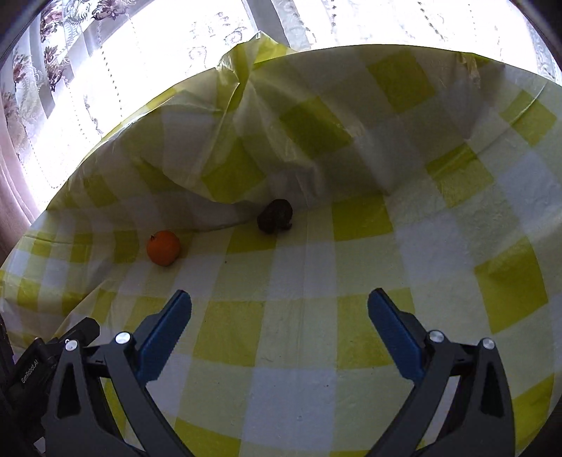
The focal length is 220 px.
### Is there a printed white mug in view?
No.

### I'd like the distance from the camera to the dark fruit.
8.4 in.

